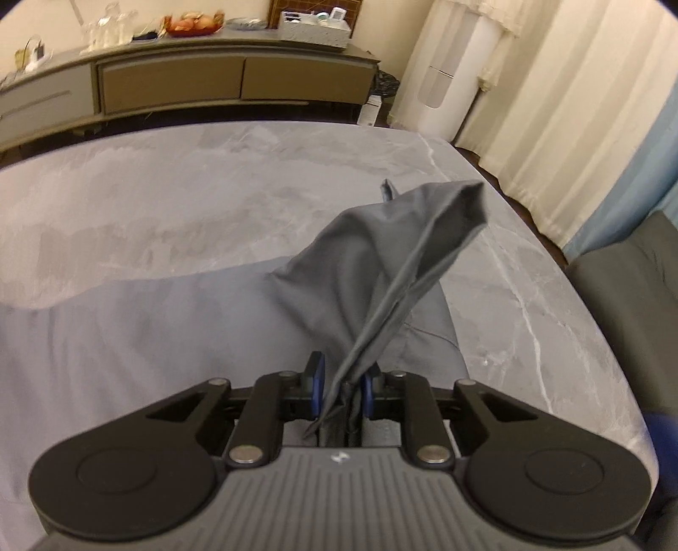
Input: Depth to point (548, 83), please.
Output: 40.6 inches.
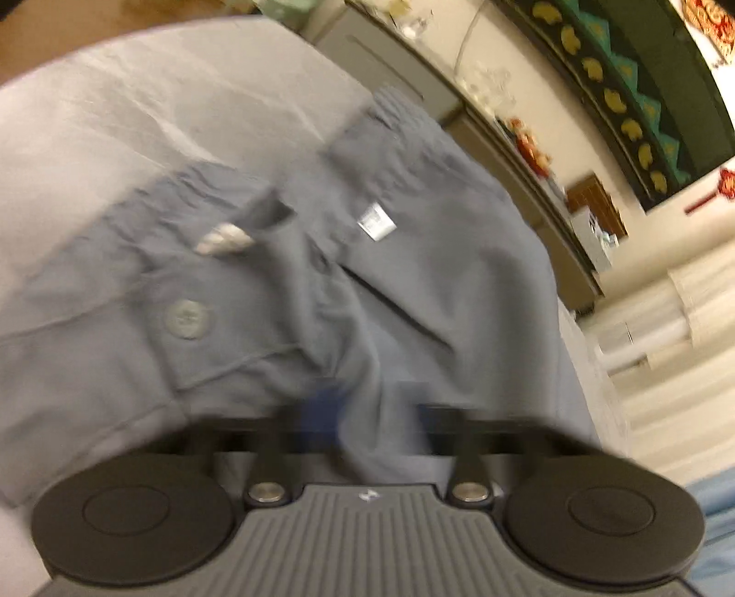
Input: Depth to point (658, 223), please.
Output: 54.9 inches.
